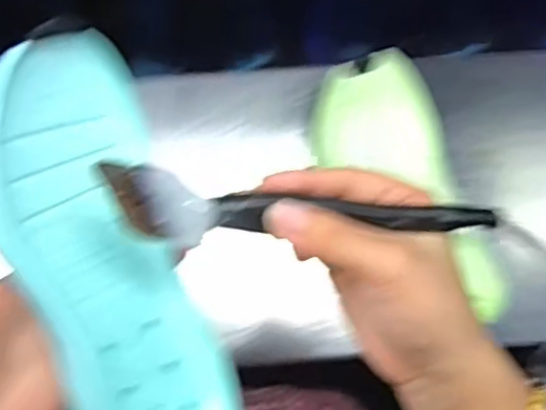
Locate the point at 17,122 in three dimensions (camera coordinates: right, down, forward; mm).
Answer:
(-115, -37, 298)

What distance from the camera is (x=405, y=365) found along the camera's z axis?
30.4cm

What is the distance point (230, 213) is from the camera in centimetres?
28.8

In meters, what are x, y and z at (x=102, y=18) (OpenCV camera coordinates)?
(-0.161, -0.176, 0.631)

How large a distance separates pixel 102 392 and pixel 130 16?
41.5cm

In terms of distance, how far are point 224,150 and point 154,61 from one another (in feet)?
0.409

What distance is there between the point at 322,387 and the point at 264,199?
1.121 ft

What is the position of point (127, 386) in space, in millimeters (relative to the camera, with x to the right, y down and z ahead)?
(-71, 88, 326)

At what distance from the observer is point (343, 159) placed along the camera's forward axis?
53.8 centimetres

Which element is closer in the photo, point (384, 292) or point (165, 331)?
point (384, 292)

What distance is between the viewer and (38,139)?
1.010 feet

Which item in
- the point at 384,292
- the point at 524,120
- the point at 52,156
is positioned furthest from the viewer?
the point at 524,120

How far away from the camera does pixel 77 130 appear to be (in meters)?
0.322

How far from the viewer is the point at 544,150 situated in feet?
2.076

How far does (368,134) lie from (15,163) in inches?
11.95

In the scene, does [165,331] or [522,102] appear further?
[522,102]

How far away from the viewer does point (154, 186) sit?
0.286m

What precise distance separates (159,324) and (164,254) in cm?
3.5

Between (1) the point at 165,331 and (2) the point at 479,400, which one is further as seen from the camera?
(1) the point at 165,331

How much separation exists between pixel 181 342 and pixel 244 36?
386mm

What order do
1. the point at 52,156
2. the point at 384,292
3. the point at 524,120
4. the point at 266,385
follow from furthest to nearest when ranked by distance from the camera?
the point at 524,120, the point at 266,385, the point at 52,156, the point at 384,292

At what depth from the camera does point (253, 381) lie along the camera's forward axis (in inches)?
22.40

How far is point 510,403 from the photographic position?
300 mm
